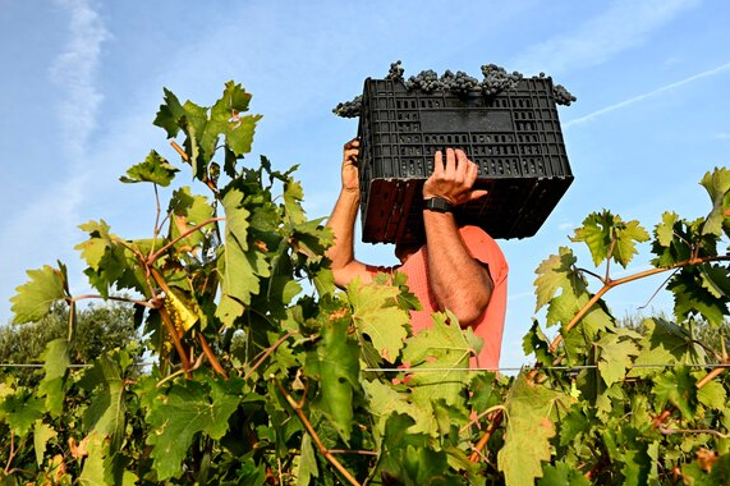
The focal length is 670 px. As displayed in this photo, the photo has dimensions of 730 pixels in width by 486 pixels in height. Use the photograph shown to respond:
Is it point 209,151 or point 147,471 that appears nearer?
point 209,151

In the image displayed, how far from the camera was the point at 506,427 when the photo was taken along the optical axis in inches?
63.2

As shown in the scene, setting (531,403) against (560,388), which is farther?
(560,388)

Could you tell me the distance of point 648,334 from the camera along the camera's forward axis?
7.12ft

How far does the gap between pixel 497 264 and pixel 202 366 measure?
229 cm

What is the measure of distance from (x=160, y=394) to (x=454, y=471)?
68cm

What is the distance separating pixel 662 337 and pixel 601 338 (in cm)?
24

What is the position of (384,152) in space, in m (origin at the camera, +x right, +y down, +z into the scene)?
(0.09, -0.42, 3.12)

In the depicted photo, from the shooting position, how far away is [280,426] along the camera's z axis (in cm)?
135

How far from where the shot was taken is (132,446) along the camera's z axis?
3.41m

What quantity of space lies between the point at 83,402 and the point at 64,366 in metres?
3.45

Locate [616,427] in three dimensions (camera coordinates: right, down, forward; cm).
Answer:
(74, 54, 196)

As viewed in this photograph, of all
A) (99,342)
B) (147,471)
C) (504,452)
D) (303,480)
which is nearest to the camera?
(303,480)

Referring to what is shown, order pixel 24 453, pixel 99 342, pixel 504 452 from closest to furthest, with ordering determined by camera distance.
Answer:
pixel 504 452 → pixel 24 453 → pixel 99 342

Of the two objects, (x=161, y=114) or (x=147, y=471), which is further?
(x=147, y=471)

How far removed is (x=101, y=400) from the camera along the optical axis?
1.60m

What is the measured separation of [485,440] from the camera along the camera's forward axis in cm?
166

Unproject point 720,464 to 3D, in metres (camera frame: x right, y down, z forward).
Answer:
(0.64, 0.40, 1.22)

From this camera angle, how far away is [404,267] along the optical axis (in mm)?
3839

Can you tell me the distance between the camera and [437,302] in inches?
138

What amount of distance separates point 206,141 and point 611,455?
1239 millimetres

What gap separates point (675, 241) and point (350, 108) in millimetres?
2260

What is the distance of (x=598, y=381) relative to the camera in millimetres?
2051
